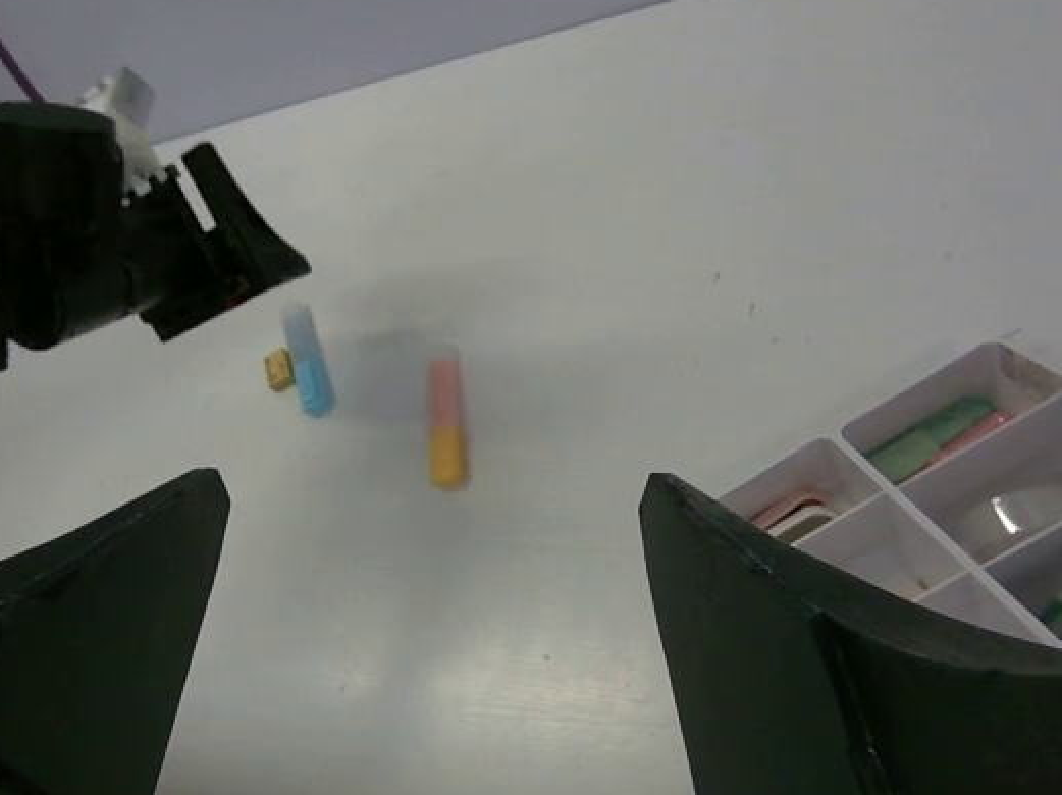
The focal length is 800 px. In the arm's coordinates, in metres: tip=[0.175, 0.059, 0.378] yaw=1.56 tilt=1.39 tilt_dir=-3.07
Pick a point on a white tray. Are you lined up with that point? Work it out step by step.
White tray: pixel (893, 535)
Where the gripper would land if lowered straight down: (732, 709)
Error right in the picture: about 0.097 m
Error up in the picture: about 0.069 m
Picture right, in the arm's axes = (cos(yaw), sin(yaw)) = (cos(1.56), sin(1.56)) = (0.011, 1.000)
Picture up, in the arm's axes = (-sin(yaw), cos(yaw)) = (-1.000, 0.011)
Move = error right * picture right + error up * picture up = 0.097 * (0.011, 1.000) + 0.069 * (-1.000, 0.011) = (-0.068, 0.098) m
New position = tip + move = (0.175, 0.059) + (-0.068, 0.098) = (0.107, 0.157) m
Distance to move = sqrt((-0.068)^2 + 0.098^2) = 0.119 m
Lined up (within 0.02 m)? 0.119 >= 0.02, so no
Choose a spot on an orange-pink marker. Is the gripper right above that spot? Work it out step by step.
Orange-pink marker: pixel (449, 465)
Where the gripper would land if lowered straight down: (732, 709)
Error right in the picture: about -0.165 m
Error up in the picture: about 0.166 m
Picture right, in the arm's axes = (cos(yaw), sin(yaw)) = (cos(1.56), sin(1.56)) = (0.011, 1.000)
Picture up, in the arm's axes = (-sin(yaw), cos(yaw)) = (-1.000, 0.011)
Move = error right * picture right + error up * picture up = -0.165 * (0.011, 1.000) + 0.166 * (-1.000, 0.011) = (-0.168, -0.163) m
New position = tip + move = (0.175, 0.059) + (-0.168, -0.163) = (0.007, -0.104) m
Distance to move = sqrt((-0.168)^2 + (-0.163)^2) = 0.234 m
Lined up (within 0.02 m)? 0.234 >= 0.02, so no
